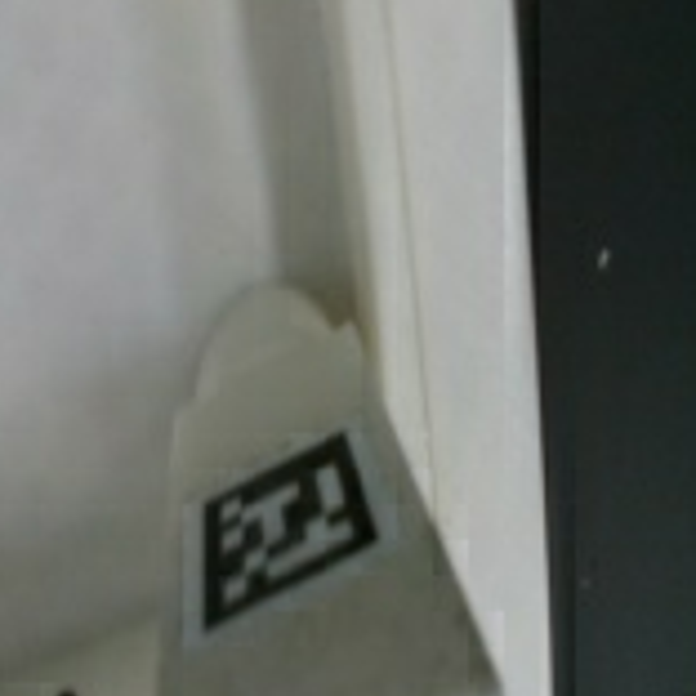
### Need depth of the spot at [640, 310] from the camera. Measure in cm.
Roughly 16.2 centimeters from the viewpoint.

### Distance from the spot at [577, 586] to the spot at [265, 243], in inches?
Roughly 3.5 inches.

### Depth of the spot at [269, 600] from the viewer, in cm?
7.3 centimeters.

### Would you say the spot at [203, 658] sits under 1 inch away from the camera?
Nope.

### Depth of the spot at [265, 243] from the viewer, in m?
The spot at [265, 243] sits about 0.141 meters away.

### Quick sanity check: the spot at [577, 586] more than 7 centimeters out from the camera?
Yep.

